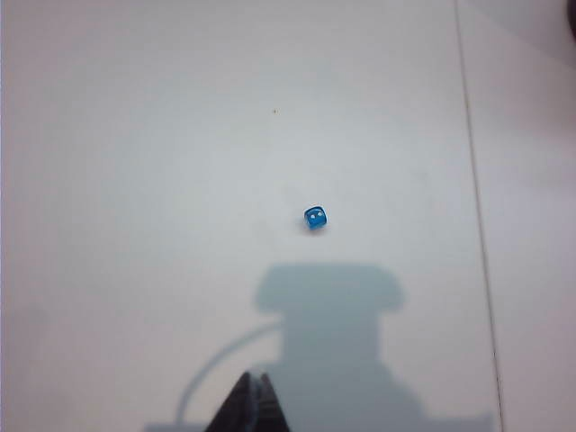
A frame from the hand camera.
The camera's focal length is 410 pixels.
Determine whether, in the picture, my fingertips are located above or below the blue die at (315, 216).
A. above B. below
B
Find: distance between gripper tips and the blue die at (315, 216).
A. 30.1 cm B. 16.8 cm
B
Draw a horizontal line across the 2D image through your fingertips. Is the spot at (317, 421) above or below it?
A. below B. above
A
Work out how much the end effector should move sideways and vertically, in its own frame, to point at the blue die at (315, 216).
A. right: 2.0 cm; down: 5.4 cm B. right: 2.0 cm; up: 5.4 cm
A
